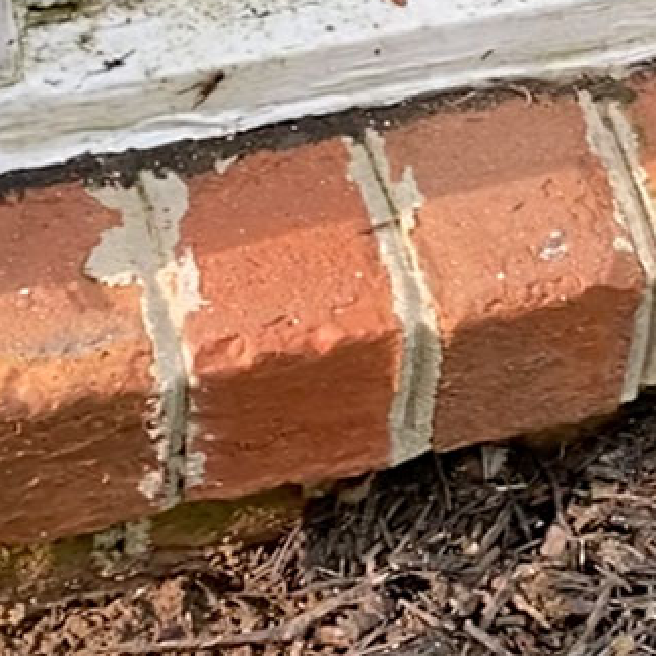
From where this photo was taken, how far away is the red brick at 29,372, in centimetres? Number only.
101.4
